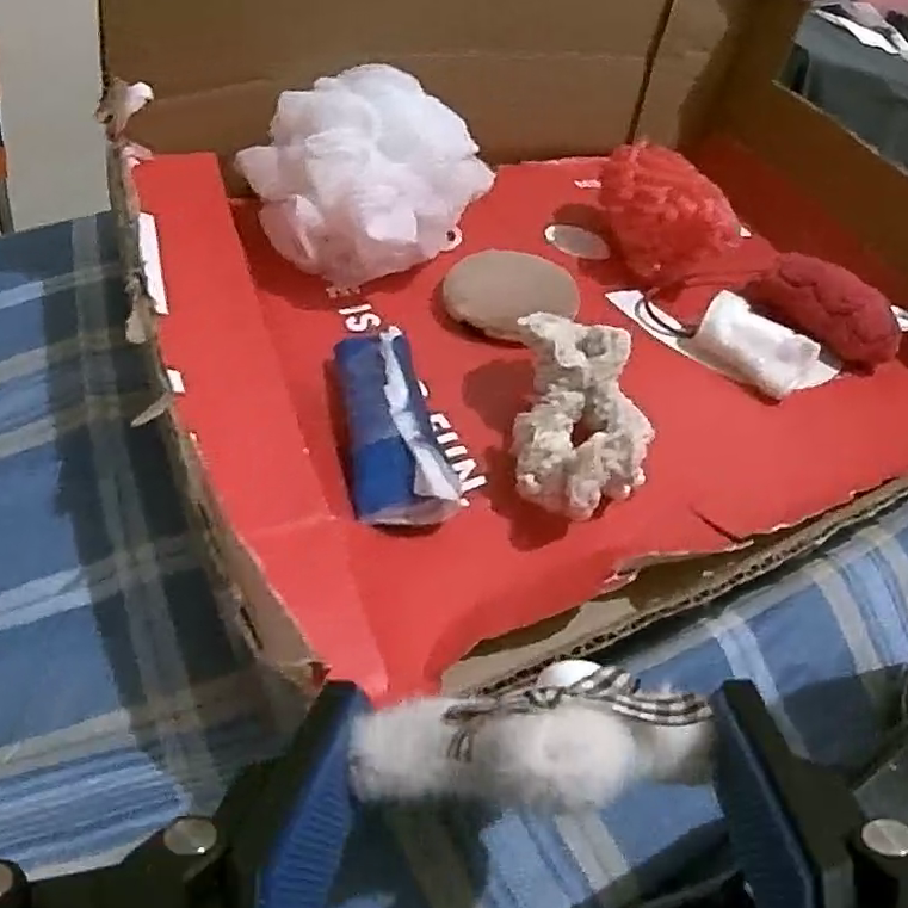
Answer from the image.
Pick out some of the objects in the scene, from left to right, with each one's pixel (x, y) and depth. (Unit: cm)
1. blue plastic roll: [400, 476]; 20.3 cm
2. brown round disc: [488, 291]; 27.4 cm
3. red yarn ball: [667, 220]; 28.7 cm
4. red yarn ball: [822, 300]; 31.1 cm

